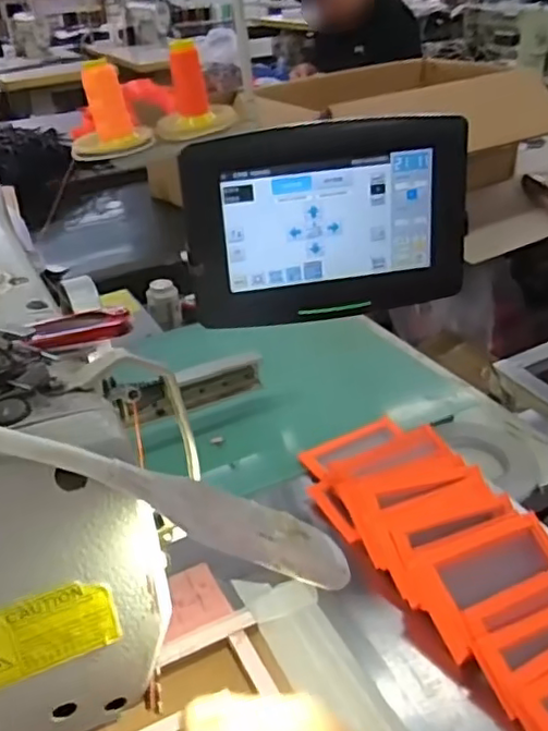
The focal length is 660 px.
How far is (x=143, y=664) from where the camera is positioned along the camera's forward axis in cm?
28.5

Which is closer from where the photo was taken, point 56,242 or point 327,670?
point 327,670

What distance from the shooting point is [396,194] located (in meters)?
0.481

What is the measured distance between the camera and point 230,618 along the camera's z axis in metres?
0.457

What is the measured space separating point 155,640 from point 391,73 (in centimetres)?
143.0

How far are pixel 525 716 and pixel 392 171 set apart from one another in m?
0.358

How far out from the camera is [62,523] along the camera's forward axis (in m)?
0.237

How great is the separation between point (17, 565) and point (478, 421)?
2.214ft

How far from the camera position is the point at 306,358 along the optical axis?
763 mm

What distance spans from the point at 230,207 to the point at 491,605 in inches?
12.57

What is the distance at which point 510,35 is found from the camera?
2275 mm

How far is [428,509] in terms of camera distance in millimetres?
514

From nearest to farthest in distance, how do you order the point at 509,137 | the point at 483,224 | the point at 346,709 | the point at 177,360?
1. the point at 346,709
2. the point at 177,360
3. the point at 509,137
4. the point at 483,224

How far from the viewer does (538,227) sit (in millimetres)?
1332

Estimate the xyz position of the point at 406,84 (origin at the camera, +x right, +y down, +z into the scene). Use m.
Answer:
(0.284, -0.605, 1.443)

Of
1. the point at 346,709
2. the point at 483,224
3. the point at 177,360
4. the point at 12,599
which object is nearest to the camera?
the point at 12,599

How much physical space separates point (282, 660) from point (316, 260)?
278mm

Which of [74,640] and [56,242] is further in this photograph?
[56,242]

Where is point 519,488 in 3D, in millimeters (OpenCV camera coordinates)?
(262, 132, 724)

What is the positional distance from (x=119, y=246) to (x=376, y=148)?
0.809 m

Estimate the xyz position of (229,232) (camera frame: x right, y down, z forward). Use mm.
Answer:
(-32, -94, 467)

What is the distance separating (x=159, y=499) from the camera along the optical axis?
0.776 feet

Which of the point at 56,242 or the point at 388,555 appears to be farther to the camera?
the point at 56,242
